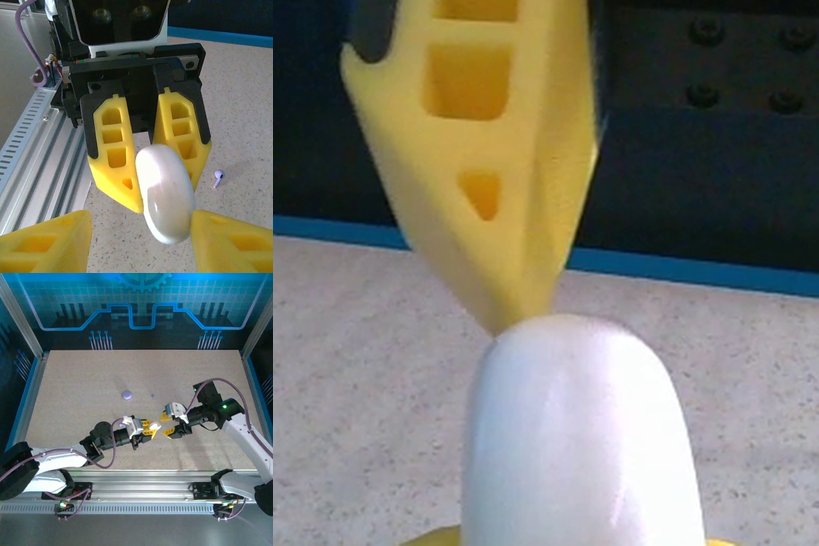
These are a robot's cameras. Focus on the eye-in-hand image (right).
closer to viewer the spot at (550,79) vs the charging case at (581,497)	the charging case at (581,497)
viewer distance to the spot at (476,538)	7 cm
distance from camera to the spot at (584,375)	7 cm
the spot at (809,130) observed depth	62 cm
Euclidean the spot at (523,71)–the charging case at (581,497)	5 cm
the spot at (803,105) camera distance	16 cm
